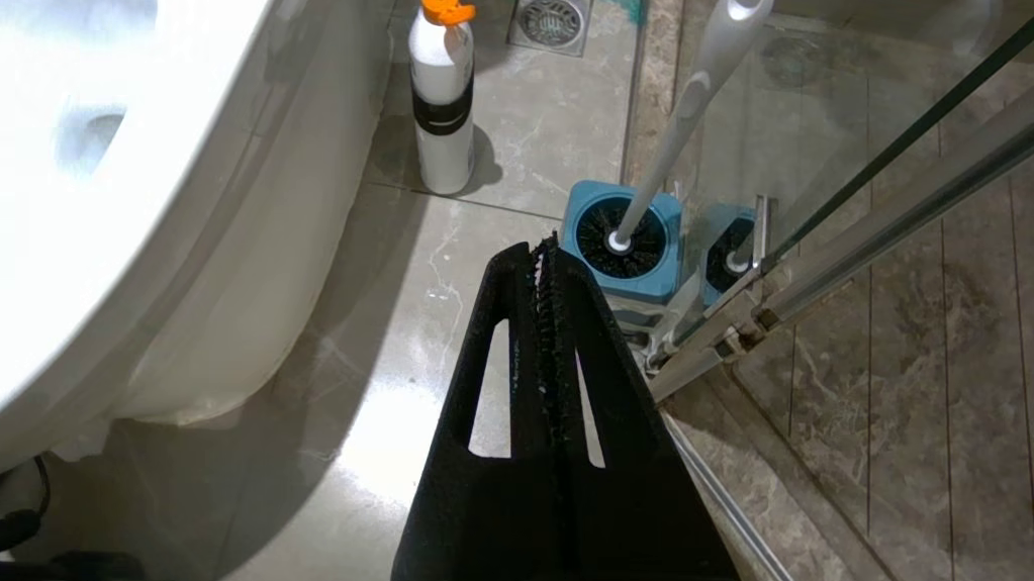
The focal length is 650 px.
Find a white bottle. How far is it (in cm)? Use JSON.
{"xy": [439, 32], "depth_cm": 53.3}
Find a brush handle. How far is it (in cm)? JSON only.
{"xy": [744, 5], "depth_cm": 32.0}
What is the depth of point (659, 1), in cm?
80.3
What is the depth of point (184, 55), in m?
0.340
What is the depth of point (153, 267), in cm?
32.3
